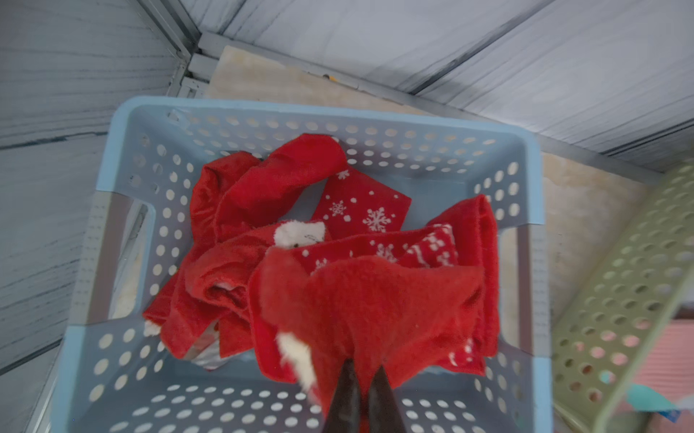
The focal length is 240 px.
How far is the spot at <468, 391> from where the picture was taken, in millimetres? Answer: 215mm
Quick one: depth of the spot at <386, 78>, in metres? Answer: 0.269m
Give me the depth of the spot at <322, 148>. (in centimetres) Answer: 18.8cm
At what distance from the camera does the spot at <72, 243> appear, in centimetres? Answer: 25.4cm
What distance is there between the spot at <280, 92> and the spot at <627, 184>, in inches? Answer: 14.9in
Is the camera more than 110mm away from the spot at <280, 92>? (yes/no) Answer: yes
